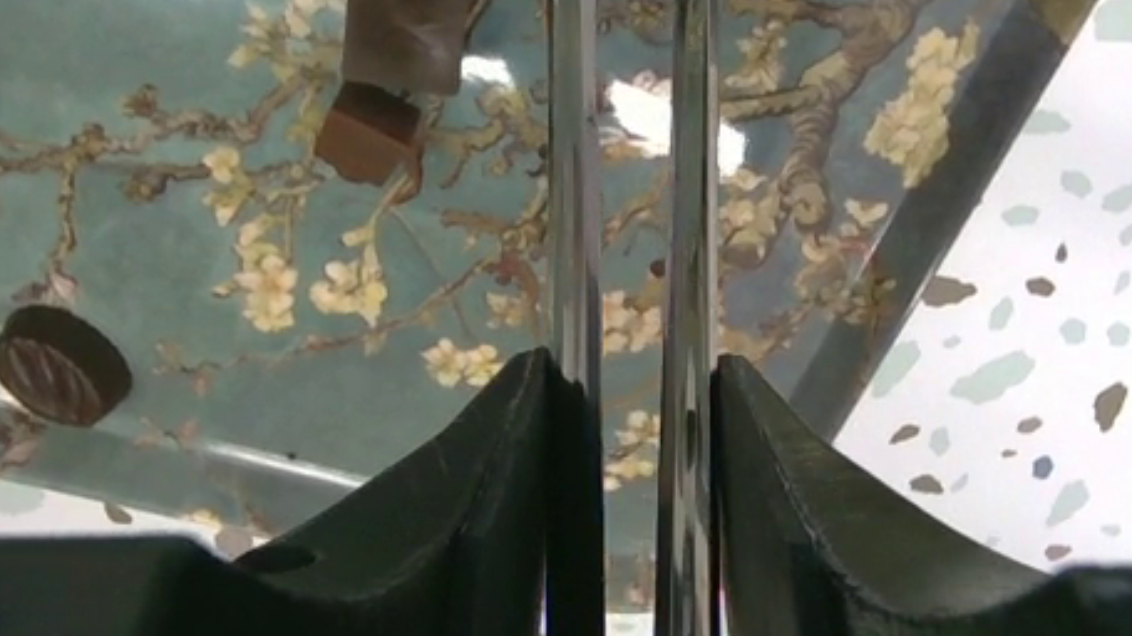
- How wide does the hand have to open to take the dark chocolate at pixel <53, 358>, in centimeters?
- 3.5 centimeters
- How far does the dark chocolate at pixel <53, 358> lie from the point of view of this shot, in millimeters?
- 253 millimeters
